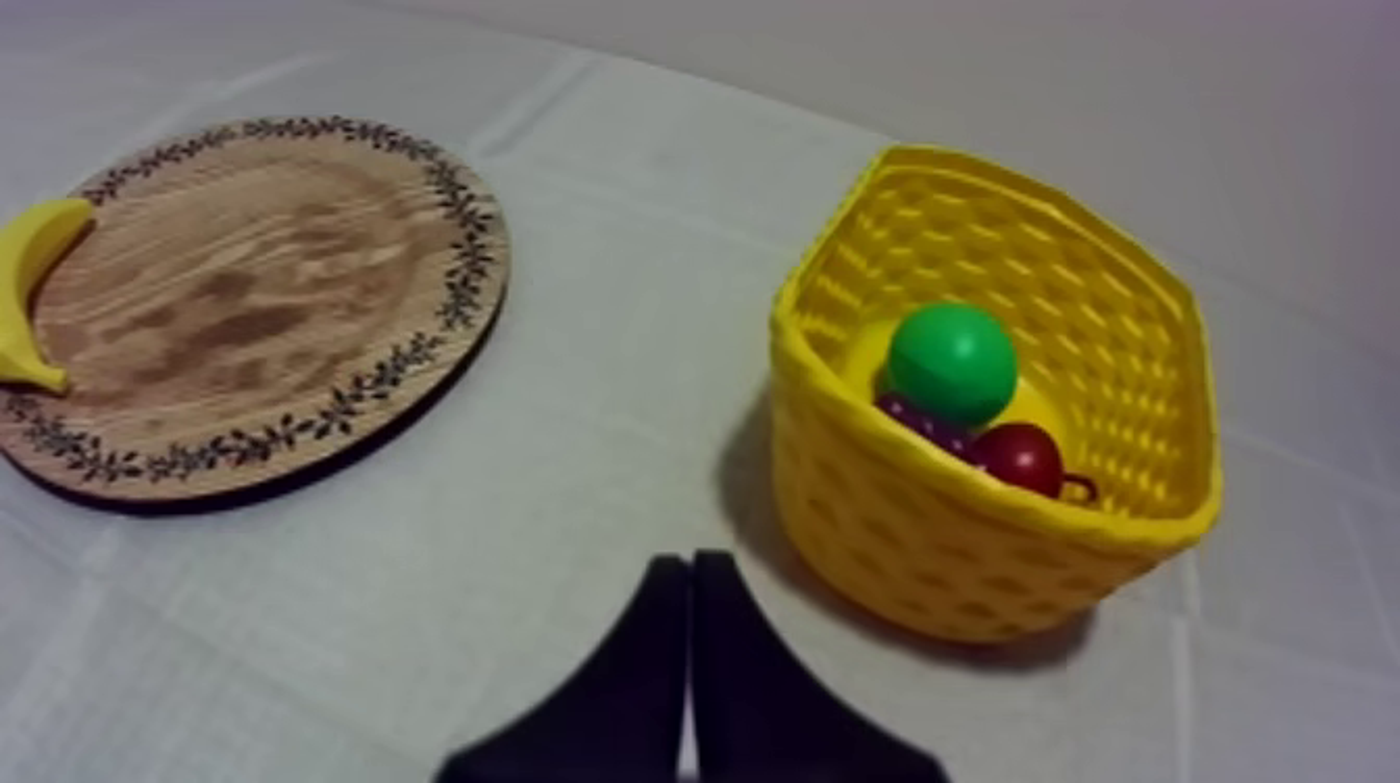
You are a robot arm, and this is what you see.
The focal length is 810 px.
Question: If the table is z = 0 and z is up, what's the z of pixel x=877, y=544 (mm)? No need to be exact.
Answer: Its height is 47 mm.

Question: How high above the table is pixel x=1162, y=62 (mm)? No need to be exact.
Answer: Its height is 142 mm.

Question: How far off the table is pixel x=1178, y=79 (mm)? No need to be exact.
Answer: It's 136 mm up.

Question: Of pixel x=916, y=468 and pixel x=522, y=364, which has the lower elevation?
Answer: It's pixel x=522, y=364.

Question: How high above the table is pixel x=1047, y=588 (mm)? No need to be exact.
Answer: It's 65 mm up.

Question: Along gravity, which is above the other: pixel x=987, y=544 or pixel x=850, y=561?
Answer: Pixel x=987, y=544 is higher.

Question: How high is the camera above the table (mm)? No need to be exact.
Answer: It's 267 mm up.

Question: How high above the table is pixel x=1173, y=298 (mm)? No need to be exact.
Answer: Its height is 94 mm.

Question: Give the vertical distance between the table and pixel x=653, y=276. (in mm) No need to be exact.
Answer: Its height is 0 mm.

